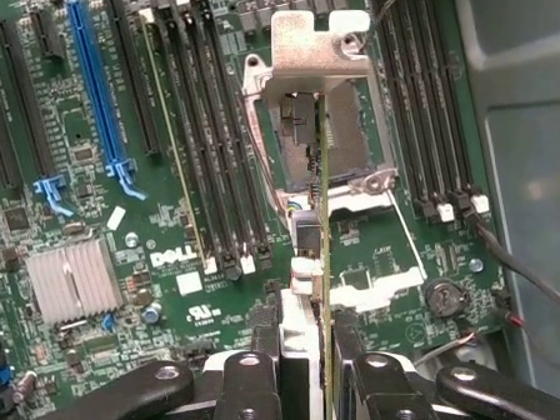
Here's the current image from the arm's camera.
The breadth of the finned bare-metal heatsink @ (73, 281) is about 4.5 centimetres.
